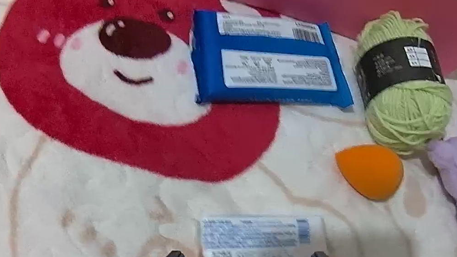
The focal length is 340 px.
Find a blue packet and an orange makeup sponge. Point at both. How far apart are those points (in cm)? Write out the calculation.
Blue packet: pixel (245, 59), depth ≈ 23.7 cm
Orange makeup sponge: pixel (372, 168), depth ≈ 23.3 cm
Offset across the image ≈ 12.0 cm
Depth offset = 23.7 − 23.3 = 0.4 cm
Distance = √(offset across the image² + depth offset²) = √(12.0² + 0.4²) = 12.0 cm
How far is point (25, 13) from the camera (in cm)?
20.1
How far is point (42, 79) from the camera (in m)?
0.19
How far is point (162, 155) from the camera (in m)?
0.21
